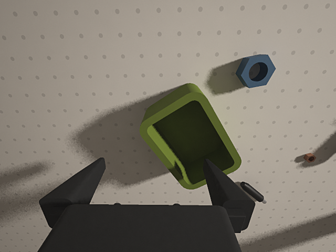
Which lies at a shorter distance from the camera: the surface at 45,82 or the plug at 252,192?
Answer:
The surface at 45,82
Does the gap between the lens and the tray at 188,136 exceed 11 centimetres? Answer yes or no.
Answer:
Yes
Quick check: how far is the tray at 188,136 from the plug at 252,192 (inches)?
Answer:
5 inches
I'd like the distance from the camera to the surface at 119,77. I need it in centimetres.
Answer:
16 centimetres
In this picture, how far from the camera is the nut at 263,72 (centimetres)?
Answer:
15 centimetres
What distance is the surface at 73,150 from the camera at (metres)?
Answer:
0.19 metres
